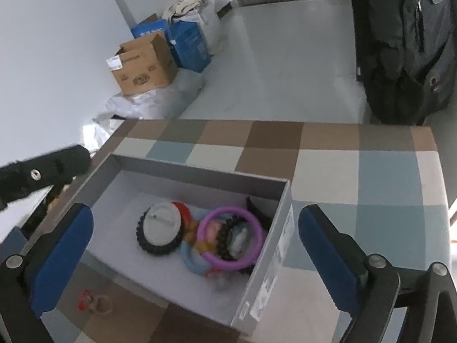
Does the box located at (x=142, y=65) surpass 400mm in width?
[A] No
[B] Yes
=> [A]
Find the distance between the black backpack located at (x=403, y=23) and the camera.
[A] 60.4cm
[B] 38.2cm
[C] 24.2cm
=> [C]
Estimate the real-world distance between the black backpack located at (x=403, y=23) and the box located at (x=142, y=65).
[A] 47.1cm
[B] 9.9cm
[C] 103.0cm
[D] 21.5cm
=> [C]
